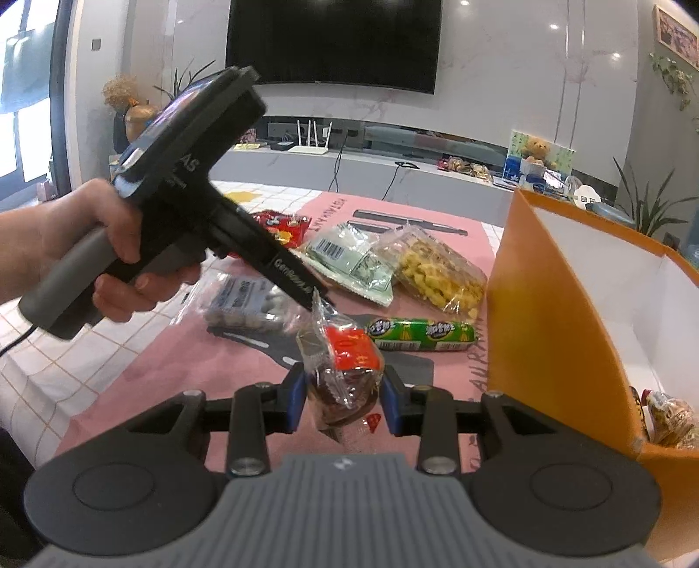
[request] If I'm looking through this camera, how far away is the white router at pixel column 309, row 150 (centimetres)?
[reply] 151.4cm
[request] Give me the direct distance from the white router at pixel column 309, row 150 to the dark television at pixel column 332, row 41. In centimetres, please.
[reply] 60.4cm
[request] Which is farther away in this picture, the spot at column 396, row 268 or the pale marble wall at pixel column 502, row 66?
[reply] the pale marble wall at pixel column 502, row 66
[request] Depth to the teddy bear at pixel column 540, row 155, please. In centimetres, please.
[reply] 133.5cm
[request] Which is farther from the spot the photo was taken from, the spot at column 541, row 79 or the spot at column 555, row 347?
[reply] the spot at column 541, row 79
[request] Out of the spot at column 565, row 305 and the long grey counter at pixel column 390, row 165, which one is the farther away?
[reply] the long grey counter at pixel column 390, row 165
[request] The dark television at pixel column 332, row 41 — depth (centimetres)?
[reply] 127.3cm
